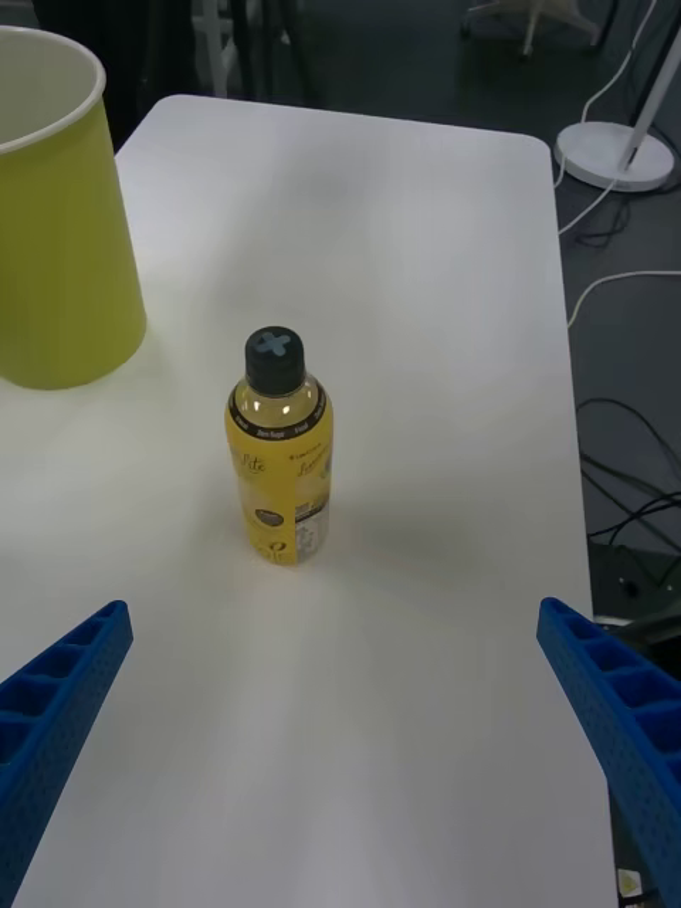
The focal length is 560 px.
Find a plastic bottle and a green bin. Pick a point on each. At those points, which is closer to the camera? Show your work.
Plastic bottle: at (281, 449), depth: about 30.6 cm
Green bin: at (58, 213), depth: about 39.6 cm
Depths: 30.6 < 39.6
Closer to the camera: plastic bottle
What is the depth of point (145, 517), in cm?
45.2
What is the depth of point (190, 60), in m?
1.372
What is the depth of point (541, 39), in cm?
304.0
